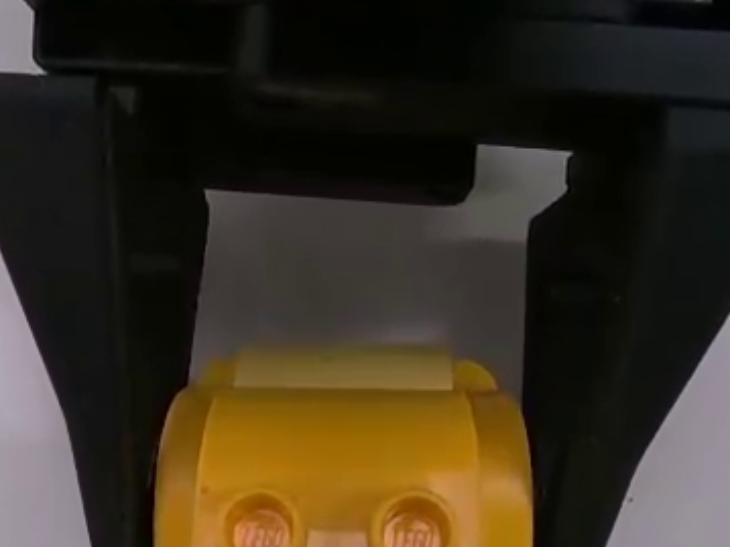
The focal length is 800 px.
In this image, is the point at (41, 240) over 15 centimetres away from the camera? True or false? false
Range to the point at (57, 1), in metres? Its depth is about 0.102 metres.
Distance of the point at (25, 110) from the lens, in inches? Around 3.7 inches.
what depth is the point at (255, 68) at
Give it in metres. It's about 0.094 metres away.
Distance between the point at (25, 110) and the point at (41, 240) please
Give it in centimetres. Just about 1.6 centimetres.
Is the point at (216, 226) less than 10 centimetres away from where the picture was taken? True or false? false
